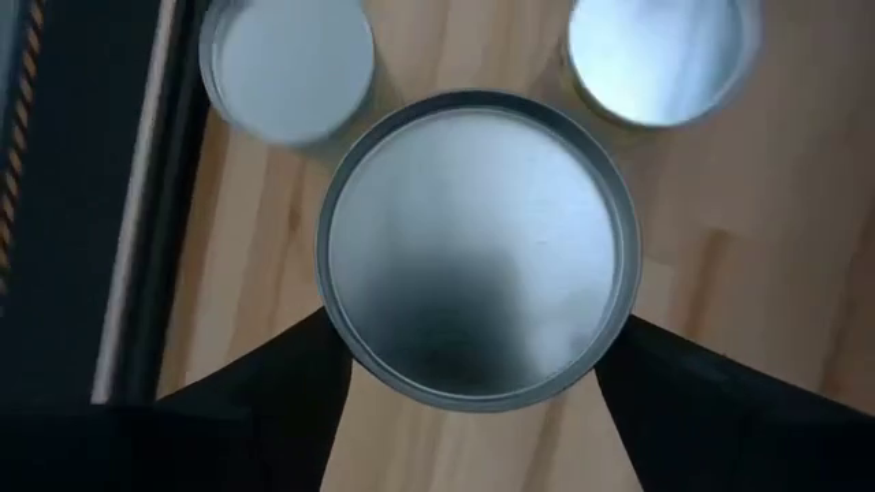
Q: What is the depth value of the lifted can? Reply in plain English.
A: The estimated depth of the lifted can from the camera is 3.6 inches.
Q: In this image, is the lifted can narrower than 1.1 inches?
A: No
